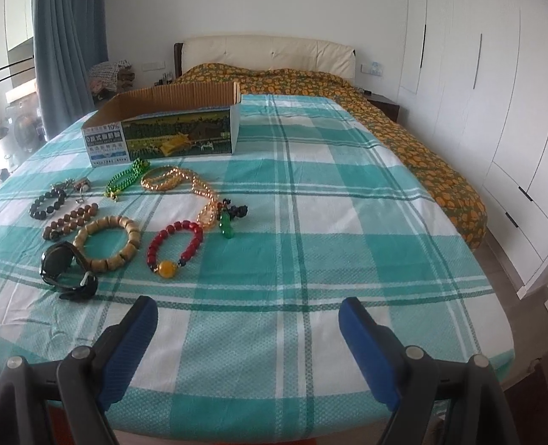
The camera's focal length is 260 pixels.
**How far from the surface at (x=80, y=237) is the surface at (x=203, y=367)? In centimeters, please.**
20.9 cm

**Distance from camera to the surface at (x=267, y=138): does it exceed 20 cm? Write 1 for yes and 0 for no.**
1

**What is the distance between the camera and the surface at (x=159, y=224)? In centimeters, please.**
28.8 cm

